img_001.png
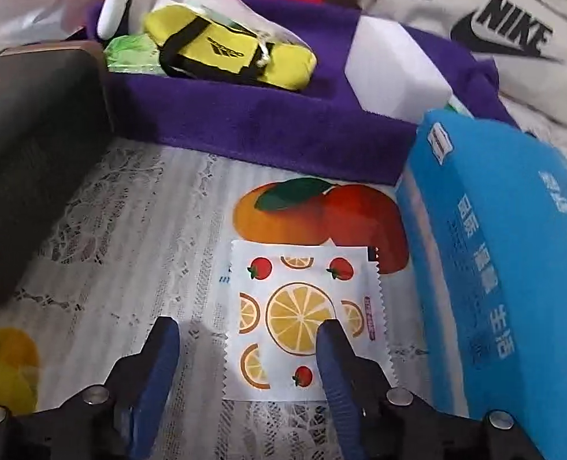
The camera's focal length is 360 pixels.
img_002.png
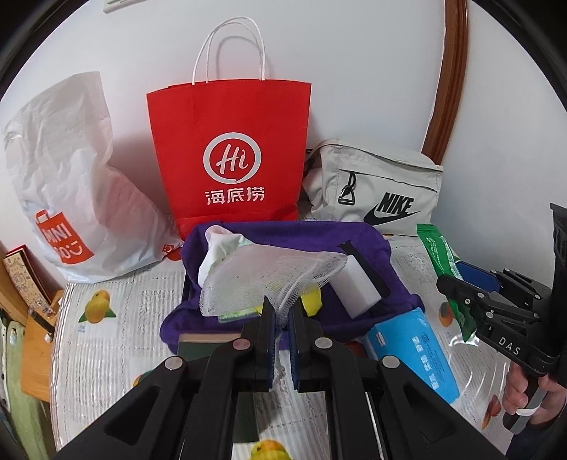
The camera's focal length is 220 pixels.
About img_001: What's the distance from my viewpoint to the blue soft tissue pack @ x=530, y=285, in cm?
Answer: 8.3 cm
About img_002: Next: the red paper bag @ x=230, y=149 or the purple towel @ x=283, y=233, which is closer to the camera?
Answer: The red paper bag
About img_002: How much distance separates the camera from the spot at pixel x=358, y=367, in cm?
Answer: 6.8 cm
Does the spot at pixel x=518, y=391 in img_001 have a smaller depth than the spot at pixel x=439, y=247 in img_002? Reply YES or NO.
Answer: YES
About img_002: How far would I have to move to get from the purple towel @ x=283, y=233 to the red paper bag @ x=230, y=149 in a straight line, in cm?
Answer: 18.0 cm
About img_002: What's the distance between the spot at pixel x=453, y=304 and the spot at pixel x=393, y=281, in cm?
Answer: 17.7 cm
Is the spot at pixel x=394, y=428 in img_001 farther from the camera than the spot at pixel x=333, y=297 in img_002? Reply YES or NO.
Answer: NO
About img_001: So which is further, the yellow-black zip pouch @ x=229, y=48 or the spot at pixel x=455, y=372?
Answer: The yellow-black zip pouch @ x=229, y=48
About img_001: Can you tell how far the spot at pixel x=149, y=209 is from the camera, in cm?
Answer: 15.6 cm
